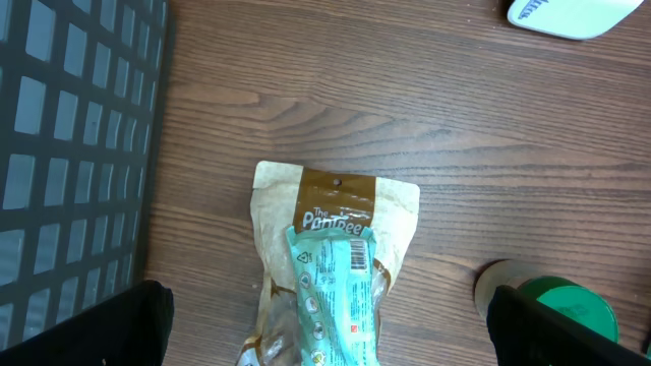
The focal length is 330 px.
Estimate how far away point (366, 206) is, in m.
0.29
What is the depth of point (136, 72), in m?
0.24
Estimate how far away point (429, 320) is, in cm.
31.2
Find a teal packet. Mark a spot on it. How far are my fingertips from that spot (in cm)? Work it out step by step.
Where the fingertips would meet: pixel (323, 300), depth ≈ 9.5 cm
Teal packet: pixel (333, 254), depth ≈ 26.6 cm
Ahead = object depth - fingertip depth = 26.6 - 9.5 = 17.1 cm
Right of the fingertips ≈ 0.6 cm
Down from the fingertips ≈ 2.3 cm
Straight-line distance = √(ahead² + right² + down²) = √(17.1² + 0.6² + 2.3²) = 17.3 cm
